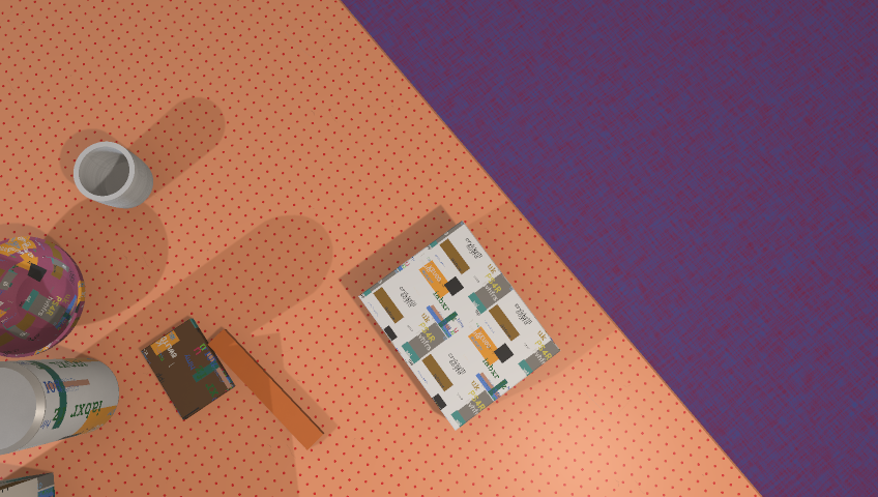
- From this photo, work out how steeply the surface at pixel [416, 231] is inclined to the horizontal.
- 0°
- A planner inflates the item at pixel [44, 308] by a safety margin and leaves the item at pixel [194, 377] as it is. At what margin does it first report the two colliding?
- 2 inches
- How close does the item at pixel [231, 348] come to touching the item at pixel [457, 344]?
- 4 inches
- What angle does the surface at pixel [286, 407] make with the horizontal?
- 0°
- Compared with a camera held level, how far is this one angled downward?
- 82°
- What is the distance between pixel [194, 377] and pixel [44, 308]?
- 6 inches
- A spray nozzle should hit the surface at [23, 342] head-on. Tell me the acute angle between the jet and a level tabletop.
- 38°
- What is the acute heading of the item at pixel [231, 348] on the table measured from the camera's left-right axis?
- 45°
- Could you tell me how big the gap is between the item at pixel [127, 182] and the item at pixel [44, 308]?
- 2 inches
